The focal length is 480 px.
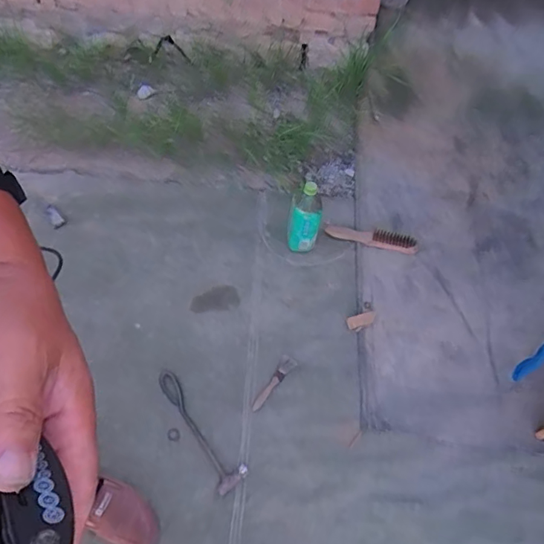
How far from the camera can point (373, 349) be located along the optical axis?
1.152 meters

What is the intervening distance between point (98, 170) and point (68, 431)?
1413 mm

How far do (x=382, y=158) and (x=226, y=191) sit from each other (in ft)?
1.545

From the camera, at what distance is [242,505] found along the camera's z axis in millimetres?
963

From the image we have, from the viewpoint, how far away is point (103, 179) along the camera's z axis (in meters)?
1.506

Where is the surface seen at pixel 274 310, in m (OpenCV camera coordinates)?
(0.007, 0.096, 1.211)

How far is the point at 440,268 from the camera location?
121.9cm

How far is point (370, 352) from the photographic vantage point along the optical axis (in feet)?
3.770

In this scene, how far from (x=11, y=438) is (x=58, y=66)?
72.21 inches

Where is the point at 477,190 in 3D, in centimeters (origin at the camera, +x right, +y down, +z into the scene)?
(57.2, -22.8, 133.8)

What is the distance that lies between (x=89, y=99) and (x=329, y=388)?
1291 mm

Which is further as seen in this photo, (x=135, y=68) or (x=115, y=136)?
(x=135, y=68)

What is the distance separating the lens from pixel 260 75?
5.536 ft

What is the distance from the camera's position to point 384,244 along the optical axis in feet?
4.162

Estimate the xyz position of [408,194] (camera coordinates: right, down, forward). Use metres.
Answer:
(0.384, -0.217, 1.357)

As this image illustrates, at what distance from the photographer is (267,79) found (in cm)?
164.8

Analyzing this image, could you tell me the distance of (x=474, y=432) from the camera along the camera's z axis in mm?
1040

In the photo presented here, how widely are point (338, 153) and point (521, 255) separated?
57.8 centimetres

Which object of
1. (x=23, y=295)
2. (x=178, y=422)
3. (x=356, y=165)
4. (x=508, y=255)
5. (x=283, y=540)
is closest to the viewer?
(x=23, y=295)

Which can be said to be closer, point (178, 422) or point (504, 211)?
point (178, 422)

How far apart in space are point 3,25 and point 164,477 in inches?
64.01

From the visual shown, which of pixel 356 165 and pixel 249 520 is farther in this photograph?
pixel 356 165

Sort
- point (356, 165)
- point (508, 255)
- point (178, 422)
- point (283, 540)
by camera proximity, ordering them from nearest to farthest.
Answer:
point (283, 540) < point (178, 422) < point (508, 255) < point (356, 165)
